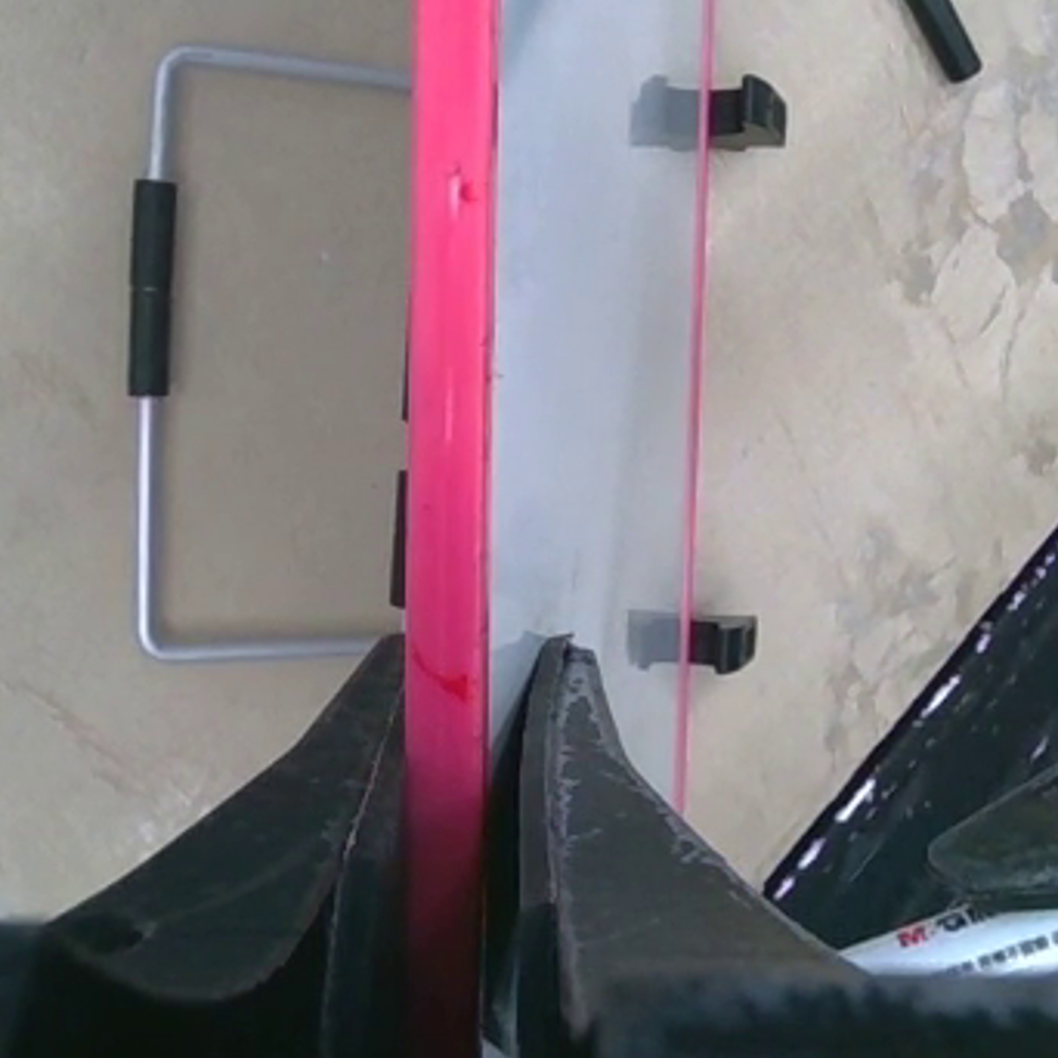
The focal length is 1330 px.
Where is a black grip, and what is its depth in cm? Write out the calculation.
Position in the image: (150, 224)
Edges: (146, 398), (156, 181)
Span in pixels = sqrt((156 - 146)**2 + (398 - 181)**2) = 217 px
Actual span ~ 5.3 cm
Distance from the camera = focal length * actual span / span in pixels = 1330 * 5.3 / 217 = 32.5 cm
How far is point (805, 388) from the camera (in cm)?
41.2
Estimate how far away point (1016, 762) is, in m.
0.46
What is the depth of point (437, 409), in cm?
10.3
